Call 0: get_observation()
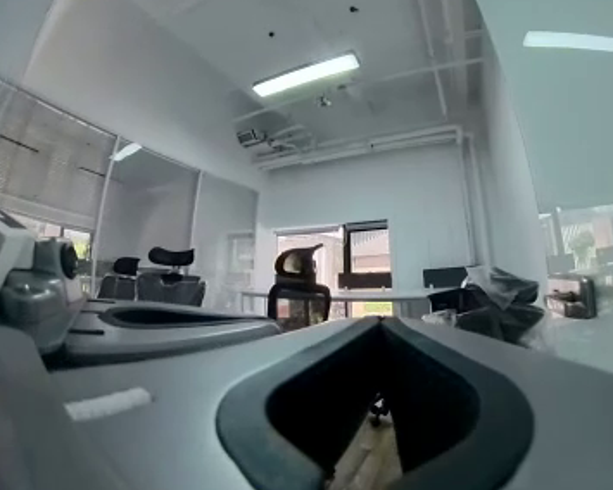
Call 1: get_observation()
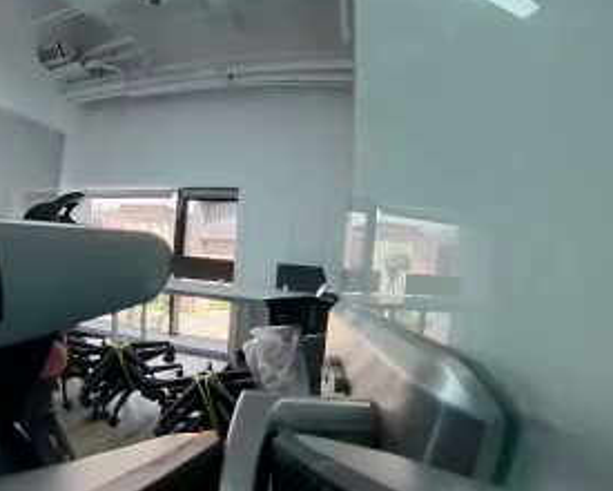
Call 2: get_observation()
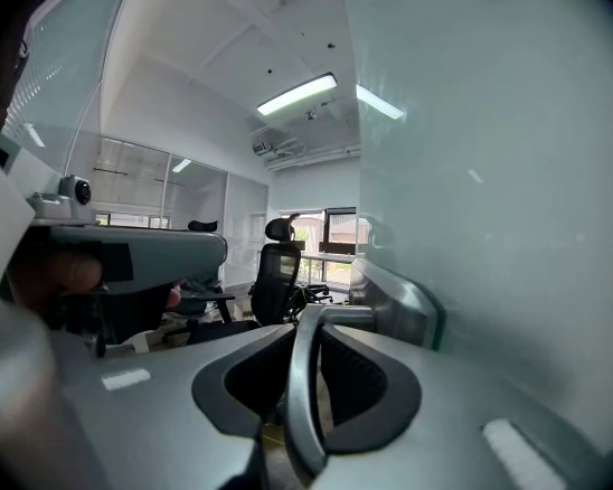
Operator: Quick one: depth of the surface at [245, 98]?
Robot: 8.7 feet
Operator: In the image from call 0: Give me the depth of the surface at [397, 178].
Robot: 11.8 feet
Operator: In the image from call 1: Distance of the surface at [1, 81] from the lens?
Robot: 8.0 feet
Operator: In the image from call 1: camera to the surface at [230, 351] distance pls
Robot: 10.9 feet
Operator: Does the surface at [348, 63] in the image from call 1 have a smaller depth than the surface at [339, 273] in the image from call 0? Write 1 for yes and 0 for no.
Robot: 1
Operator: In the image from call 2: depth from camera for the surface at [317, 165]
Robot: 12.4 feet
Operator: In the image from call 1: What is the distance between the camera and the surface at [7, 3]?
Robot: 7.4 feet
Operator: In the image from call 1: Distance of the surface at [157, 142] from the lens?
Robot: 11.7 feet
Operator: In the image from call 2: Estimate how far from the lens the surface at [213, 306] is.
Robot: 4.5 feet
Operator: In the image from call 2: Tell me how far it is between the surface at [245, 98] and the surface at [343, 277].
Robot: 14.0 feet
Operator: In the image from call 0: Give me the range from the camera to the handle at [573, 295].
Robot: 1.0 feet
